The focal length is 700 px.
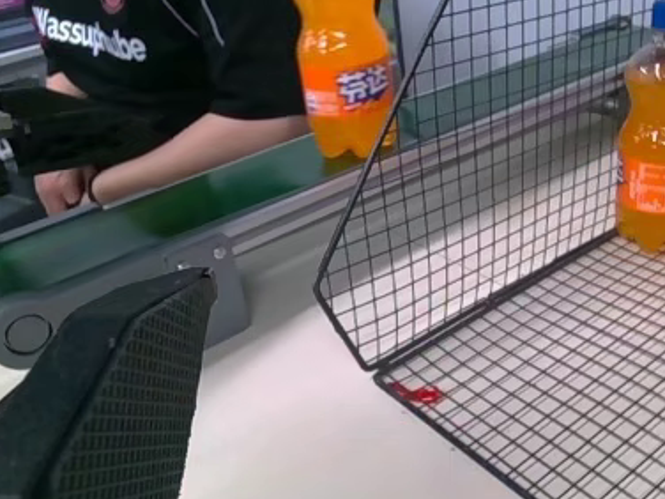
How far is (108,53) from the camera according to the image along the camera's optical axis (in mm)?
892

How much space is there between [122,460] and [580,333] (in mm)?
360

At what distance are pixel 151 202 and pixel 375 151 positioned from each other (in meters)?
0.192

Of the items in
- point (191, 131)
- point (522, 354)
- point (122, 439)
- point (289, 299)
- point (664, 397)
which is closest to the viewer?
point (122, 439)

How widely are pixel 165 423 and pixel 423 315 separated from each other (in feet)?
1.180

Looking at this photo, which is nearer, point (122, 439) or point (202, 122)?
point (122, 439)

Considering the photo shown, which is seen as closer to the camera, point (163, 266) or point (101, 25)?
point (163, 266)

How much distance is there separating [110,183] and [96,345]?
2.590ft

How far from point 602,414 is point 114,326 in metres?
0.310

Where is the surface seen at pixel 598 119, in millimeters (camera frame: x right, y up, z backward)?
(243, 119, -615)

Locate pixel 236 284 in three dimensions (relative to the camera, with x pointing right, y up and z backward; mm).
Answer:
(-58, -21, -436)

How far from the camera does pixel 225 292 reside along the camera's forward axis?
43.3 centimetres

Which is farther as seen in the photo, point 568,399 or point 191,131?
point 191,131

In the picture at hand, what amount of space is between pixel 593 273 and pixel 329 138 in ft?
0.662

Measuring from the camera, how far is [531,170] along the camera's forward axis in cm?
59.3

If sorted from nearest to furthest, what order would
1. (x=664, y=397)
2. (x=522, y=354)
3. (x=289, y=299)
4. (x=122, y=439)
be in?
(x=122, y=439) < (x=664, y=397) < (x=522, y=354) < (x=289, y=299)

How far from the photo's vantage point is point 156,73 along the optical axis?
89.0 cm

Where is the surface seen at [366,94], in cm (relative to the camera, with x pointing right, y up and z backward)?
(2.5, 10.5, -47.2)

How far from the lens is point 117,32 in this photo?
0.874 metres

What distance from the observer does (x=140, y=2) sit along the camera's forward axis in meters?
0.850

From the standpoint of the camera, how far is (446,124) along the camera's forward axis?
20.88 inches

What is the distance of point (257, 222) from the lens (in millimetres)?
438

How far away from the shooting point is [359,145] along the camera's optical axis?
19.32 inches
